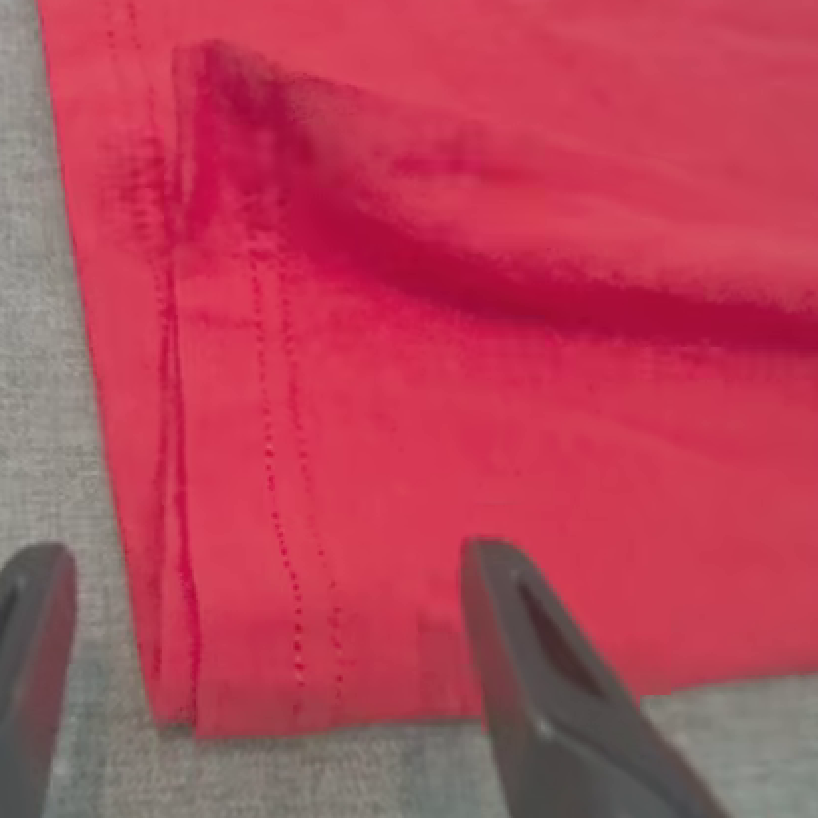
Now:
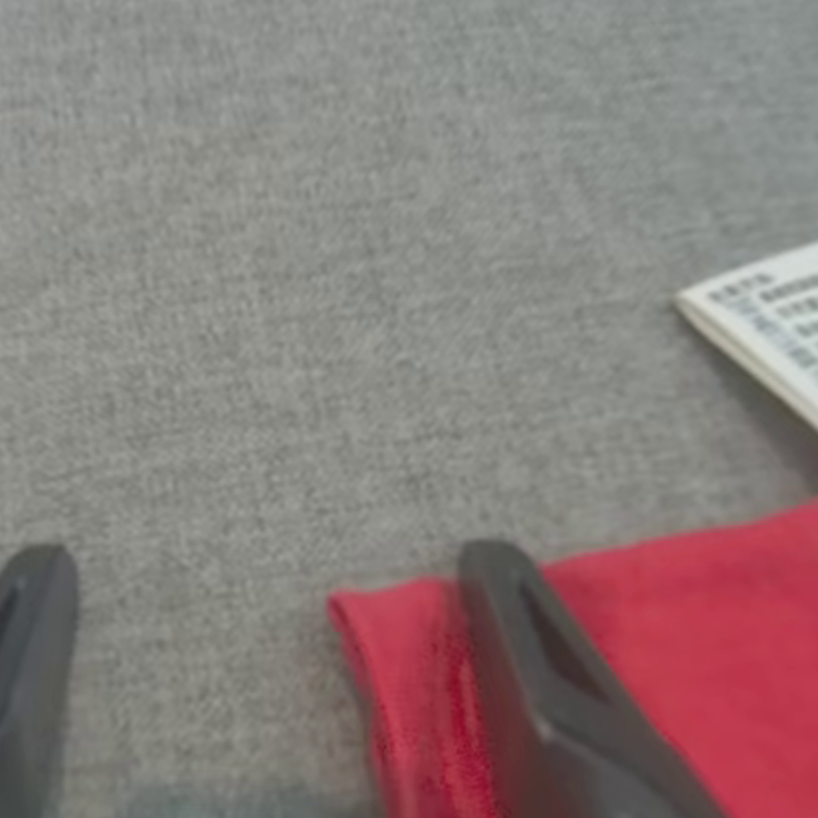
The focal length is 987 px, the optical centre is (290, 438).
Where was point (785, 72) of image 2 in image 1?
out of view
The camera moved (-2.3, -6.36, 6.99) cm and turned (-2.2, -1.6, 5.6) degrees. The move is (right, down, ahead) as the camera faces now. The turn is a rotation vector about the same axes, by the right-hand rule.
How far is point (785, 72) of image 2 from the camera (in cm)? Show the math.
Same point in image 1: out of view, so can't triangulate
Depth by eye ≈ 13.7 cm
